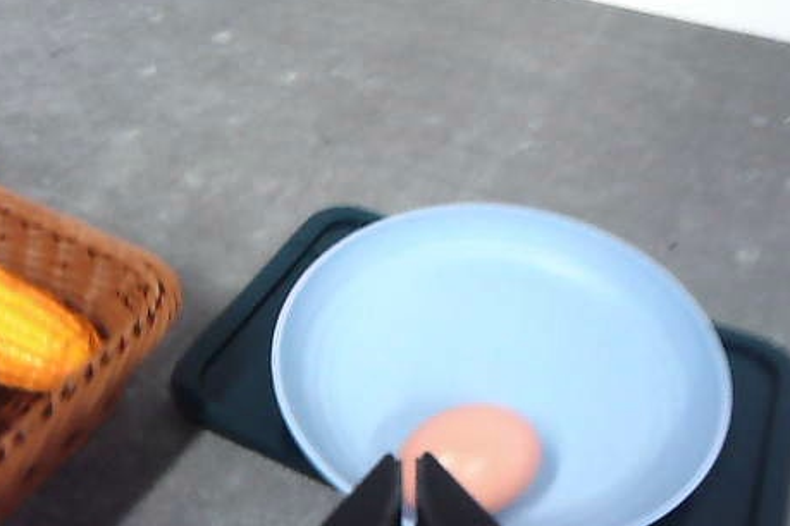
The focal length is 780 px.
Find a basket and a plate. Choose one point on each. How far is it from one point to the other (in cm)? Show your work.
Basket: at (14, 437), depth ≈ 27.1 cm
Plate: at (522, 308), depth ≈ 39.2 cm
Offset across the image ≈ 19.8 cm
Depth offset = 39.2 - 27.1 = 12.1 cm
Straight-line distance = √(offset across the image² + depth offset²) = √(19.8² + 12.1²) = 23.2 cm
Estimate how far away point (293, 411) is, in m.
0.32
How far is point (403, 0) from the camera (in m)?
0.66
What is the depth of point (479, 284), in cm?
40.0
